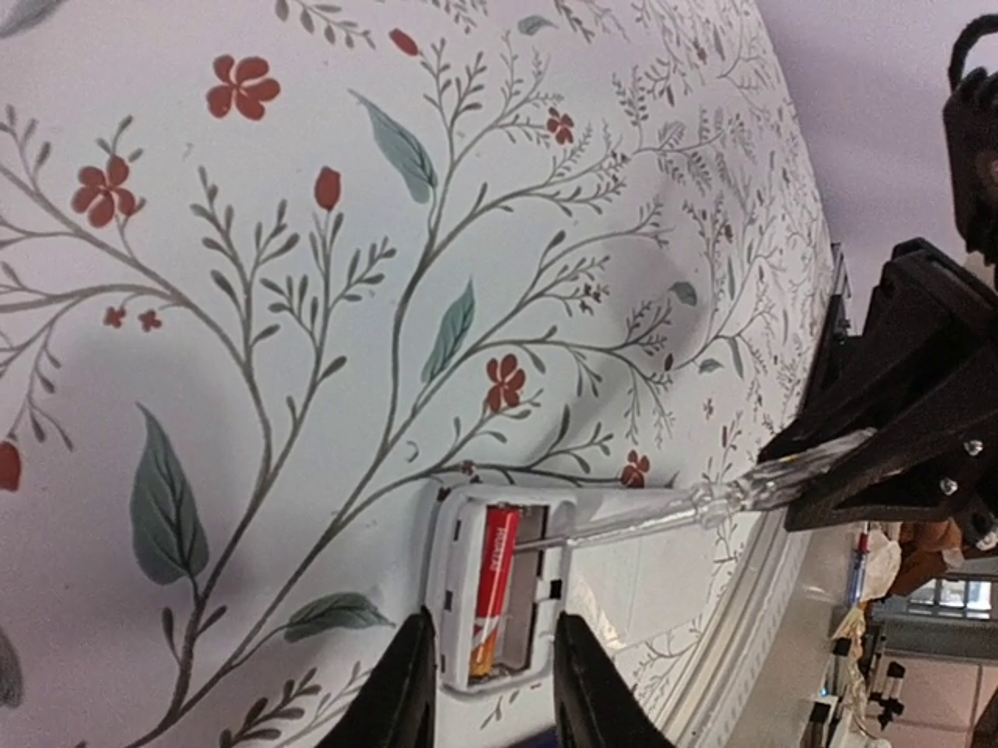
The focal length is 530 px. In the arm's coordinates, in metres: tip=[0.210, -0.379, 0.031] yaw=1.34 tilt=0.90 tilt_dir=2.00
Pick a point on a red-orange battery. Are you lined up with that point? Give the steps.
Red-orange battery: at (501, 518)
Spot straight below the gripper: (405, 594)
Error right in the image ≈ 0.018 m
Error up in the image ≈ 0.019 m
Image right, in the arm's axes = (cos(yaw), sin(yaw)) = (cos(1.34), sin(1.34)) = (0.229, 0.973)
Image up, in the arm's axes = (-sin(yaw), cos(yaw)) = (-0.973, 0.229)
Move = error right · image right + error up · image up = 0.018 · (0.229, 0.973) + 0.019 · (-0.973, 0.229) = (-0.014, 0.022) m
New position = tip + move = (0.210, -0.379) + (-0.014, 0.022) = (0.196, -0.357) m
Distance to move = √((-0.014)² + 0.022²) = 0.026 m
Lined up (within 0.02 m)? 0.026 ≥ 0.02, so no
